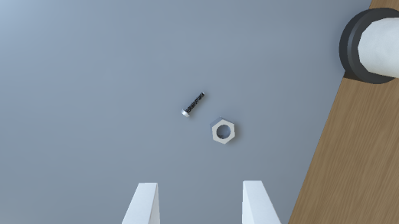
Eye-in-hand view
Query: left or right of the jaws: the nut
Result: right
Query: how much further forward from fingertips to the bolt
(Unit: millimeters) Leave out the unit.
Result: 246
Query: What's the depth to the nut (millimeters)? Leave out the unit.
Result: 399
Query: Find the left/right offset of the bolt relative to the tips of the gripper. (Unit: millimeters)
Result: left by 7
